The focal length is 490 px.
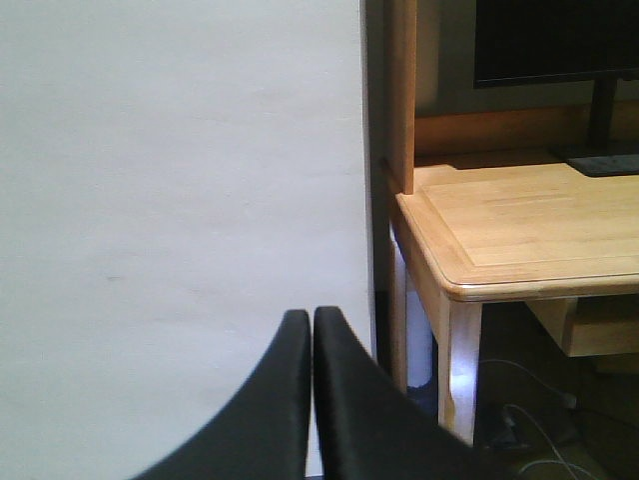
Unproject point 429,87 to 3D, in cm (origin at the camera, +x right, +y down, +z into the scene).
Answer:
(23.8, -25.8, 98.9)

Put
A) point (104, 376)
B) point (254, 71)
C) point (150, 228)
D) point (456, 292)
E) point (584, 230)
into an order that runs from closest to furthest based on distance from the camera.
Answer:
1. point (456, 292)
2. point (584, 230)
3. point (254, 71)
4. point (150, 228)
5. point (104, 376)

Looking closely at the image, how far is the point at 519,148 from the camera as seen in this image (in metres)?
1.002

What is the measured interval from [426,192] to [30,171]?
642 mm

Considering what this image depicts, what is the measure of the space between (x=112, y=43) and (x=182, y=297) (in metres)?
0.431

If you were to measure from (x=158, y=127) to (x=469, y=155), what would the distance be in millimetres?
592

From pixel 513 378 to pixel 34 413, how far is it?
1190mm

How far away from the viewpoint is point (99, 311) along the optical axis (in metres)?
0.899

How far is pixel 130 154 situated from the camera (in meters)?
0.791

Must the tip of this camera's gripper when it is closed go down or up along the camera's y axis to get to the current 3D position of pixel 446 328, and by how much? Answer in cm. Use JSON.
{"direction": "down", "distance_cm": 10.2}

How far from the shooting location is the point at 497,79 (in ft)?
2.670

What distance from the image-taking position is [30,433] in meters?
1.013

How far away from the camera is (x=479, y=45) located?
79.6 centimetres

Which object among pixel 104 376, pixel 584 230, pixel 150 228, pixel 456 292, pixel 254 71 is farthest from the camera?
pixel 104 376

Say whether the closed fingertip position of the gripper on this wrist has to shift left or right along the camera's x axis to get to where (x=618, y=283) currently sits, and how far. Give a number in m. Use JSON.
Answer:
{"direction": "right", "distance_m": 0.333}

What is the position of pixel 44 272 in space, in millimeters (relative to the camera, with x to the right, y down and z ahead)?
(-462, 95, 872)

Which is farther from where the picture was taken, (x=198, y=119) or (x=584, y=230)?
(x=198, y=119)

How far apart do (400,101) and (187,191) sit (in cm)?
37.3

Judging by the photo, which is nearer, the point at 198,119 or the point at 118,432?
the point at 198,119

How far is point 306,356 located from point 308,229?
2.439 ft

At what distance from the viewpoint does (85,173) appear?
0.803m

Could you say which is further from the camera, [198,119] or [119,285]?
[119,285]

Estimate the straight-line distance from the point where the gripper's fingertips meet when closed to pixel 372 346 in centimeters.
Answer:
85.3

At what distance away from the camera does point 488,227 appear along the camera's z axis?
26.50 inches

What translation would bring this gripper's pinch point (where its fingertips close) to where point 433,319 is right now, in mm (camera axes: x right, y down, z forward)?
(160, 101, 523)

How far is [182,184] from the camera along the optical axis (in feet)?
2.650

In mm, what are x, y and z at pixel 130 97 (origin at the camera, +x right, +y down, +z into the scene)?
(-272, -182, 758)
